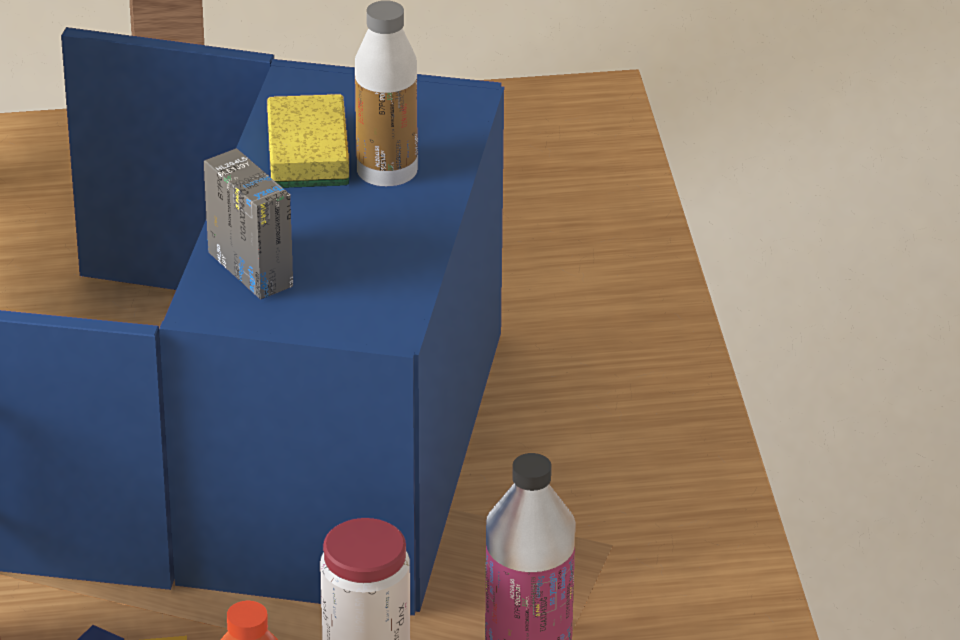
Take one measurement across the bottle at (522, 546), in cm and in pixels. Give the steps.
Physical size ≈ 6.8 cm
Edge pixels: (486, 546), (574, 547)
Size in the image = sqrt((574 - 486)^2 + (547 - 546)^2) = 88 px
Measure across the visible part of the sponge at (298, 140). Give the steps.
Physical size ≈ 6.4 cm
Edge pixels: (269, 142), (346, 139)
Size in the image = sqrt((346 - 269)^2 + (142 - 139)^2) = 77 px
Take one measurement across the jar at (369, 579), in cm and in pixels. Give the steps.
Physical size ≈ 6.8 cm
Edge pixels: (321, 579), (409, 579)
Size in the image = 409 - 321 = 88 px
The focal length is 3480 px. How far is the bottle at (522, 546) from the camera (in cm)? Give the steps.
Depth = focal length * physical size / size in the image = 3480 * 6.8 / 88 = 268.9 cm
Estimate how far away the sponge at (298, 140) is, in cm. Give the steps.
Depth = focal length * physical size / size in the image = 3480 * 6.4 / 77 = 289.2 cm
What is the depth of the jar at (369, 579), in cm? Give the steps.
Depth = focal length * physical size / size in the image = 3480 * 6.8 / 88 = 268.9 cm
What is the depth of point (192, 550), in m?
2.826
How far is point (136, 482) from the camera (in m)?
2.780
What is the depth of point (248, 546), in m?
2.813
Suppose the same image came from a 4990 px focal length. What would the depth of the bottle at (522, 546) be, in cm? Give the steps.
Depth = focal length * physical size / size in the image = 4990 * 6.8 / 88 = 385.6 cm
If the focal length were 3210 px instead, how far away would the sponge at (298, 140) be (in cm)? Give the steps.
Depth = focal length * physical size / size in the image = 3210 * 6.4 / 77 = 266.8 cm
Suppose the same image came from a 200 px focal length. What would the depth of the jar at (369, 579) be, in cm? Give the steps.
Depth = focal length * physical size / size in the image = 200 * 6.8 / 88 = 15.5 cm
